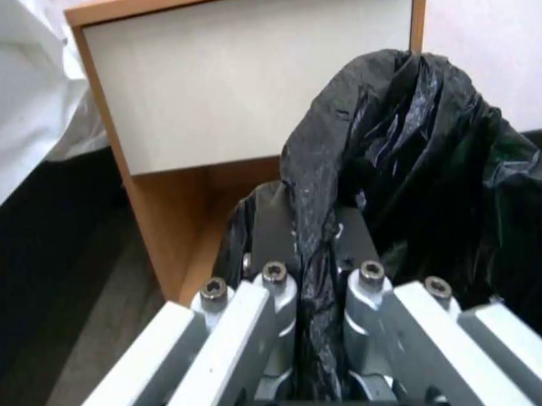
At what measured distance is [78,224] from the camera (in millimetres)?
464

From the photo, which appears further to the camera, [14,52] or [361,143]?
[14,52]

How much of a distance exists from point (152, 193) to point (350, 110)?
15.78 inches

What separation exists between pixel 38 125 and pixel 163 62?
133mm

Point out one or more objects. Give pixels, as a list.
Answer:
- crinkly black bag (425, 165)

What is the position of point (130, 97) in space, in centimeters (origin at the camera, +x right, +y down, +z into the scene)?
(-17.1, -9.7, 37.0)

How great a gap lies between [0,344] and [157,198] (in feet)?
0.741

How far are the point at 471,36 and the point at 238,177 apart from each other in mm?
588

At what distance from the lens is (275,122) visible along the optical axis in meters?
0.372

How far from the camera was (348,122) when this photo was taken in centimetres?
13.4

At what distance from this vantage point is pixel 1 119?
0.261 meters

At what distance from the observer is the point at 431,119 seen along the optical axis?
0.162m

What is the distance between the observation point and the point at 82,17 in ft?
1.073

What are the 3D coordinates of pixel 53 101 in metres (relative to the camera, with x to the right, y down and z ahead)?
(-0.210, -0.074, 0.294)

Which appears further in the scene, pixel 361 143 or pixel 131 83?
pixel 131 83

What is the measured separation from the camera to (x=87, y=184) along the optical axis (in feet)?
1.598

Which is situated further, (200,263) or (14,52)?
(200,263)

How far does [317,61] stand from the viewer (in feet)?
1.106
